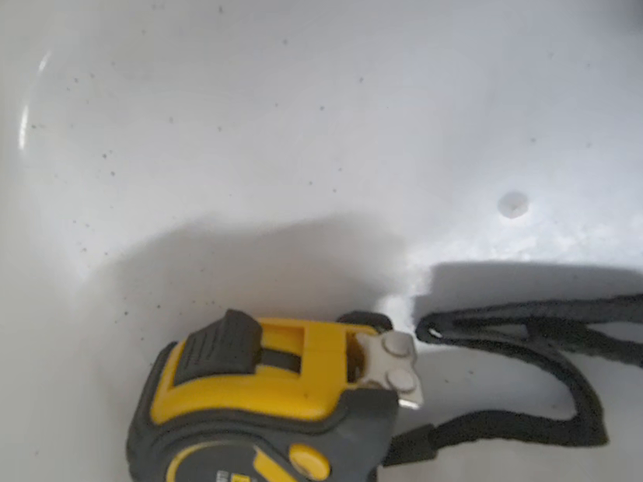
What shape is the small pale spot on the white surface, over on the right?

It is roughly round.

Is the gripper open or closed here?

I can't tell, because no gripper fingers are clearly visible in the photo.

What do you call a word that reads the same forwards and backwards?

It is called a palindrome.

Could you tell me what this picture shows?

A yellow and black tape measure with a black wrist strap lies on a white, speckled surface, casting a soft shadow.

Need to know if point (457, 92) is further from the camera than point (431, 454). (yes/no)

No

Depth of the grey-yellow tape located at (253, 448) from the viewer?

0.110 m

